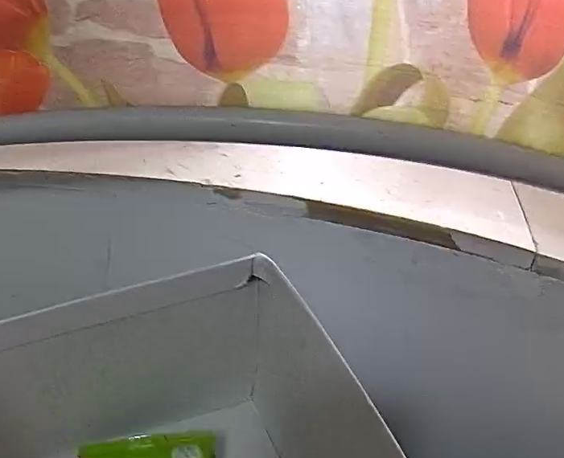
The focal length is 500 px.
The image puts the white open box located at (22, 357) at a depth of 212 millimetres.
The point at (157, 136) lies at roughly 250 millimetres from the camera.
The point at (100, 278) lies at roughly 350 millimetres from the camera.
